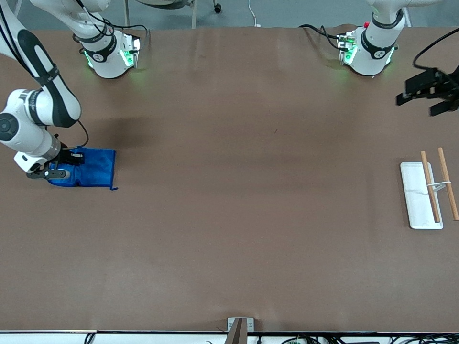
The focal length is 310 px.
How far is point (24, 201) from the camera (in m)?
1.123
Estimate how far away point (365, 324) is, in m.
0.958
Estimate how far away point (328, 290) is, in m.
0.998
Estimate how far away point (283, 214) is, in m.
1.084
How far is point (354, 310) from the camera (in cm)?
97.7
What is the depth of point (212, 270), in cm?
102.8
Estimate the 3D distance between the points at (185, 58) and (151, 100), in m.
0.246
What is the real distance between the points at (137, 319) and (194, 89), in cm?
86.5
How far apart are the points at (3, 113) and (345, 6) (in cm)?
255.7
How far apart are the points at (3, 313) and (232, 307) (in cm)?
72.8
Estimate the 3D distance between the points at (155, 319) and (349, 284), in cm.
62.8
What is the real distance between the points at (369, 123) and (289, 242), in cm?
56.9
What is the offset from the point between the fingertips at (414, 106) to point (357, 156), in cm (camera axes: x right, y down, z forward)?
7.6, 7.9, 50.7
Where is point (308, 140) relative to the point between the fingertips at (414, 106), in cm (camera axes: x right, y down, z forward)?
-9.9, 1.6, 53.4
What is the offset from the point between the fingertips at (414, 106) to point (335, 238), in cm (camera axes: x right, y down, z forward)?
-3.6, 36.3, 40.5
